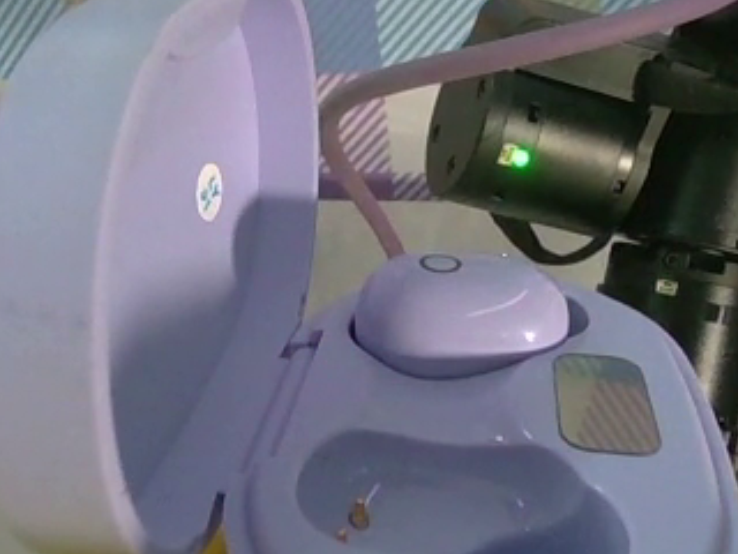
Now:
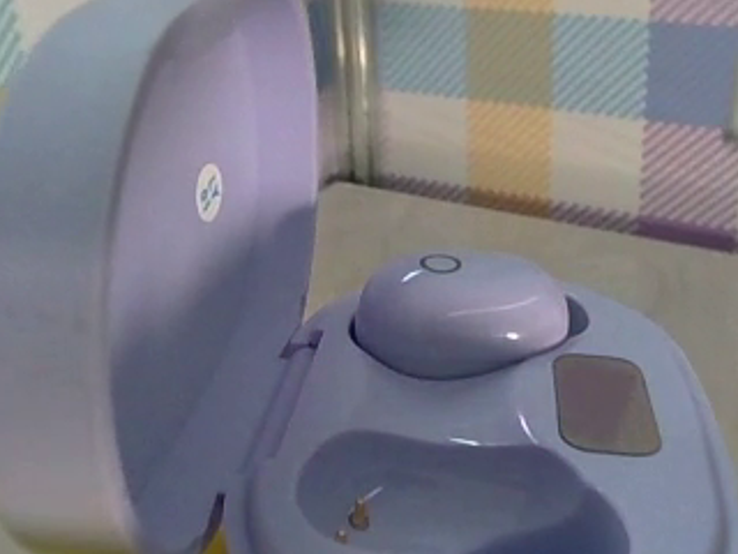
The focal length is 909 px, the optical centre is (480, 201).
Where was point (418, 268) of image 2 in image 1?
moved
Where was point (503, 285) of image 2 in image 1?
moved
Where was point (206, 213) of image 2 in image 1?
moved
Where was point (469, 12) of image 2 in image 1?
out of view
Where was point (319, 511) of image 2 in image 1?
on the gripper
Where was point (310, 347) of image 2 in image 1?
on the gripper
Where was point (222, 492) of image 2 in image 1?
on the gripper
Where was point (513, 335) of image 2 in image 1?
moved
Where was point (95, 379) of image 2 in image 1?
on the gripper
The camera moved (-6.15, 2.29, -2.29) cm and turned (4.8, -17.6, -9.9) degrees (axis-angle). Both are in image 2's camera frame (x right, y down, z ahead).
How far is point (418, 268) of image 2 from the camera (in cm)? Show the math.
In image 1: it moved, so can't triangulate
Depth ≈ 9.0 cm
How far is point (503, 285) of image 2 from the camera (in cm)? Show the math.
In image 1: it moved, so can't triangulate
Depth ≈ 8.9 cm
